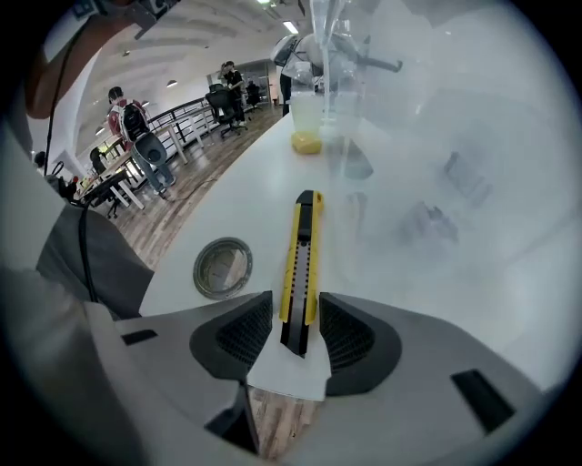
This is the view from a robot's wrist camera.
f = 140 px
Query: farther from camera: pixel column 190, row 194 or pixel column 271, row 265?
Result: pixel column 190, row 194
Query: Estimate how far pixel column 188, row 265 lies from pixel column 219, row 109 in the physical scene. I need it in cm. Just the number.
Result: 314
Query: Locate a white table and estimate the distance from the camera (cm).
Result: column 246, row 196, 19cm
